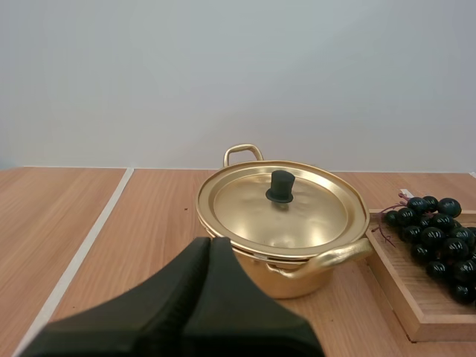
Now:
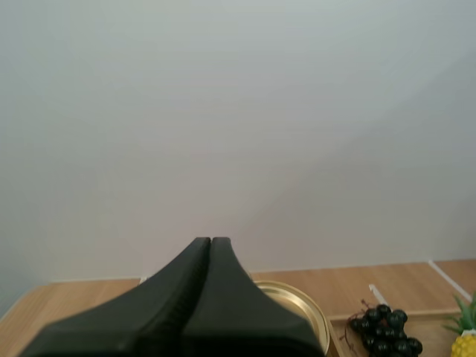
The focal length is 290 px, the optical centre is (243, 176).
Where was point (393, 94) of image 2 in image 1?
out of view
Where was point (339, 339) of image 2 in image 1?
[372, 231]
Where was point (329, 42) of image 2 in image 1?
out of view
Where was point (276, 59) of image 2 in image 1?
out of view
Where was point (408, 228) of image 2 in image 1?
[445, 140]
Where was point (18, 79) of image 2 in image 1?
out of view
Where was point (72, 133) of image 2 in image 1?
out of view
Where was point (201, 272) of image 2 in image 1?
on the gripper
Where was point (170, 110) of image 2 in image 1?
out of view
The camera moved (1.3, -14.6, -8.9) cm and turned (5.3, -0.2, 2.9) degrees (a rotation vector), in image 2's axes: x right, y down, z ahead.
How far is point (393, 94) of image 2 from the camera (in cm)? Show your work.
In image 1: out of view, so can't triangulate
Depth ≈ 47.1 cm
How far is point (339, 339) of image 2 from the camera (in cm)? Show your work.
In image 1: (372, 231)
Lens distortion: small
With the camera's turn undone = (372, 231) rotated by (-5.3, 0.2, -2.9) degrees = (379, 253)
Parallax in y = 253 - 339 = -86 px
Pixels from centre = 253 - 176 = 77 px
Depth = (focal length × move down - pixels from centre × move ahead) / parallax = (290 × (-14.6) - 77 × (-8.9)) / (-86) = (-4234 - (-685.3)) / (-86) = -3548.7 / (-86) = 41.3 cm
